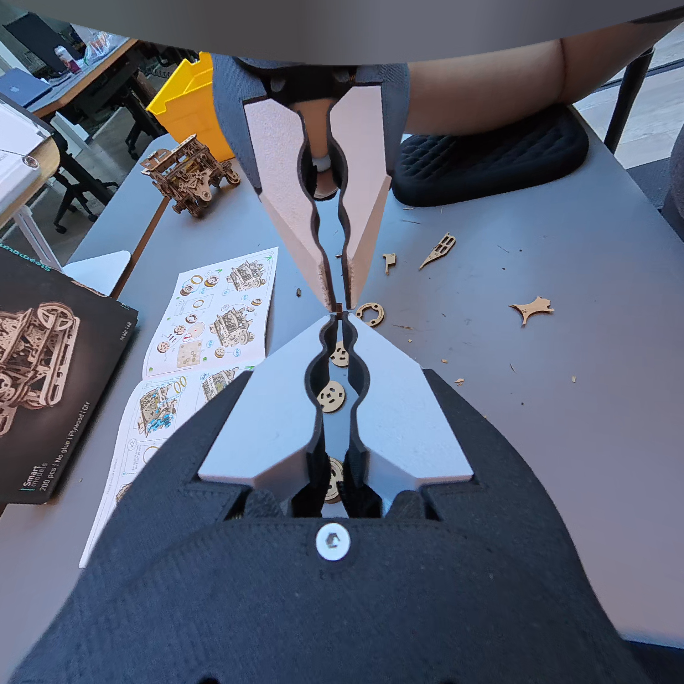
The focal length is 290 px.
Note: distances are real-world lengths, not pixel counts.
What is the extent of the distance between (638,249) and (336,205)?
0.936 ft

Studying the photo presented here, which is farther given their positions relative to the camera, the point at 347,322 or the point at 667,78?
the point at 667,78

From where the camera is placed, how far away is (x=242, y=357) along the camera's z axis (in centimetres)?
27.1

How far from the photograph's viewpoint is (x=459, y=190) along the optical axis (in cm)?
28.6

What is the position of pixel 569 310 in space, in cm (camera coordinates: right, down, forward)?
(16.5, -2.3, 20.8)

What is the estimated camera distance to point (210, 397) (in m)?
0.255

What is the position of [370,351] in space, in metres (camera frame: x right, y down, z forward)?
(0.010, 0.004, 0.104)

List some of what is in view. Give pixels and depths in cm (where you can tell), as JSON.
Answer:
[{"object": "open instruction booklet", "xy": [214, 314], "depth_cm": 31.0}, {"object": "grey table", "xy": [518, 407], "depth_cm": 18.7}, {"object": "wooden ring", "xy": [370, 314]}, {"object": "black kit box", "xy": [48, 370], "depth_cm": 26.0}, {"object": "assembled wooden model", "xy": [188, 176], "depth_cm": 39.6}]

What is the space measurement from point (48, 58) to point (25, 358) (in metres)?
3.261

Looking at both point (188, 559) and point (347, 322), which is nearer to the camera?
point (188, 559)

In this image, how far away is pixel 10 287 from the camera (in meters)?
0.250

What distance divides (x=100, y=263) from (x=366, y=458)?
556 mm

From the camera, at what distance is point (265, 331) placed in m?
0.278

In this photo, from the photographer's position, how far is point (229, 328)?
0.954 ft

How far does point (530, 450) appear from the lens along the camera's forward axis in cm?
17.3

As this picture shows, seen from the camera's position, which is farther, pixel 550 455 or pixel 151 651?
pixel 550 455

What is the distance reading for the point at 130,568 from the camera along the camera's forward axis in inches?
1.98

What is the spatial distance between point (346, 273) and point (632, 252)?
0.233m
